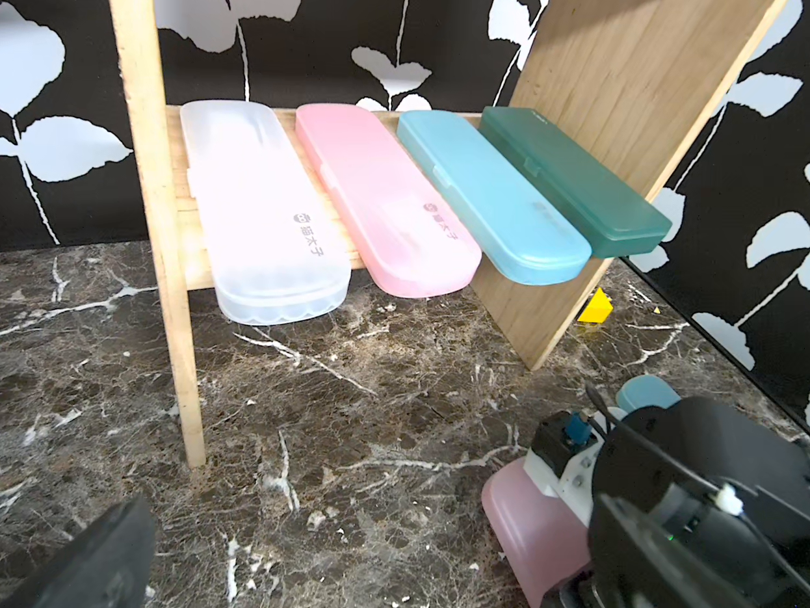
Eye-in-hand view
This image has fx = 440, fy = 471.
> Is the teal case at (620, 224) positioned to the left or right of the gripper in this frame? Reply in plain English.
Aligning the TCP with the teal case at (620, 224) requires a shift to the right.
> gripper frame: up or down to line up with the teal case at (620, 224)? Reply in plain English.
In the tool frame, the vertical direction toward the teal case at (620, 224) is down.
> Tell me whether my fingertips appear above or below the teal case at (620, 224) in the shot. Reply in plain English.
The fingertips appear below the teal case at (620, 224) in the shot.
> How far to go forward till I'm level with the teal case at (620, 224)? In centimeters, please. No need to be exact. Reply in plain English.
For the fingertips to be even with the teal case at (620, 224), the arm must advance 24 cm.
